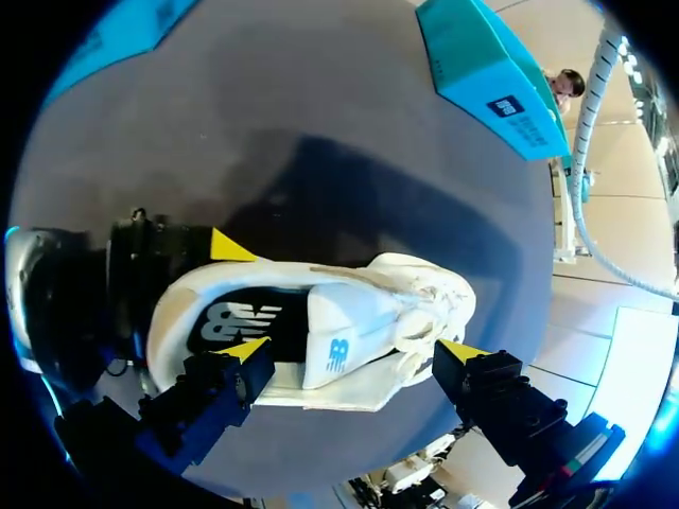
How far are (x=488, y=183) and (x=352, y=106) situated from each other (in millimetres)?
261

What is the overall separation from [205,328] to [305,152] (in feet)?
0.556

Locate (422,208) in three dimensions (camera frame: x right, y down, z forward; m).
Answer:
(0.081, -0.062, 0.252)

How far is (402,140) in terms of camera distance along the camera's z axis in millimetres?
233

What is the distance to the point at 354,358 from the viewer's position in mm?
121

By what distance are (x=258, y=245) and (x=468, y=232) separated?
0.276 m

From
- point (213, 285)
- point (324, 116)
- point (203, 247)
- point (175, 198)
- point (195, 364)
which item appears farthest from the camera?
point (324, 116)

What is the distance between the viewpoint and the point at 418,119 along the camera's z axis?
9.51 inches

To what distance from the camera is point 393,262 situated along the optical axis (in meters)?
0.214

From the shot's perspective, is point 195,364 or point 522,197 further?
point 522,197

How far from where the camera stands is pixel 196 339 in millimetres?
117

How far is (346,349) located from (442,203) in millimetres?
229

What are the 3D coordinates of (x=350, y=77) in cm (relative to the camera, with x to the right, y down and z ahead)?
(-0.5, -21.3, 19.6)

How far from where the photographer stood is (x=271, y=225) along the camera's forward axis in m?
0.180

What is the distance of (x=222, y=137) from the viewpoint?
0.494 feet

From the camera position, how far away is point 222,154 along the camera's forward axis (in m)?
0.153

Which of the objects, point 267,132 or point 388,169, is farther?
point 388,169
